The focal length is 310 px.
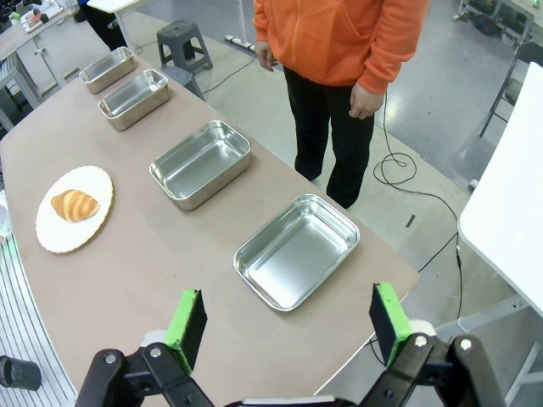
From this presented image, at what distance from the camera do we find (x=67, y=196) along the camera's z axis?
1.861 ft

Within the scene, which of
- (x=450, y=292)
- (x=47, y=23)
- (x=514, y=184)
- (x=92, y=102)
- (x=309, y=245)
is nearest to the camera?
(x=309, y=245)

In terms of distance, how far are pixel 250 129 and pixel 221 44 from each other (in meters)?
1.22

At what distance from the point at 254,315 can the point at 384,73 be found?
0.63 m

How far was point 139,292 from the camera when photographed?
49.1 cm

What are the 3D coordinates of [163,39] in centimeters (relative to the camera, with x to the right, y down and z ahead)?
(-80.1, -125.9, 191.2)

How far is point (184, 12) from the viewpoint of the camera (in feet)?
9.84

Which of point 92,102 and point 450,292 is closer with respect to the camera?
point 92,102

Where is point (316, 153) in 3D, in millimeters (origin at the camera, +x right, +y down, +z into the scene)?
(205, -265, 1395)

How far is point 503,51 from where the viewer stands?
8.130 ft

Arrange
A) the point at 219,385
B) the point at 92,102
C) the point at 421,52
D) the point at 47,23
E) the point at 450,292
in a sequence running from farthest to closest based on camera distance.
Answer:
the point at 421,52
the point at 47,23
the point at 450,292
the point at 92,102
the point at 219,385

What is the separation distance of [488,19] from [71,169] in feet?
15.23

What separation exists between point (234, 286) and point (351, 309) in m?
0.20

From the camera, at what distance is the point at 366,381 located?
3.794ft

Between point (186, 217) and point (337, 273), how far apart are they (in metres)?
0.29

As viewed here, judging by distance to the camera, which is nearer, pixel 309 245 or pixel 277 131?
pixel 309 245

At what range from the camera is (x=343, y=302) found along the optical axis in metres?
0.47

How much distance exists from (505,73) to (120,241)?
3476mm

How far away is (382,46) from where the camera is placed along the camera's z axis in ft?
2.02

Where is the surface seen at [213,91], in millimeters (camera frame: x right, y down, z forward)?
(-439, -886, 2151)

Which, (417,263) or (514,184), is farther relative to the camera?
(417,263)

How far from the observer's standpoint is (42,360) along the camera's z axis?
0.55 meters

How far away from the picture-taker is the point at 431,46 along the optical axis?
7.878 feet
